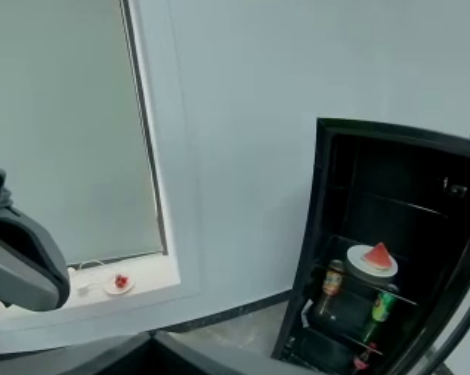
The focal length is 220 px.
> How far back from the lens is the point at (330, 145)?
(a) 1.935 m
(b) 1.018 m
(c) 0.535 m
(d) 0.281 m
(c) 0.535 m
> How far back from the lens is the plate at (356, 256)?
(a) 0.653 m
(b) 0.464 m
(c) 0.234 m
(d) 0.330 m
(a) 0.653 m
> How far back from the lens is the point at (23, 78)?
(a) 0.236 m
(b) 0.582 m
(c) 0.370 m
(b) 0.582 m
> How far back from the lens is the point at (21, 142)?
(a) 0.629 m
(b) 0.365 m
(a) 0.629 m
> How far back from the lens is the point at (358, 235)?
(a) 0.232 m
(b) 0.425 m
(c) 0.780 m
(c) 0.780 m
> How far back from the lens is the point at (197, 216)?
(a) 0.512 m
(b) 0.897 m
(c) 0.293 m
(b) 0.897 m
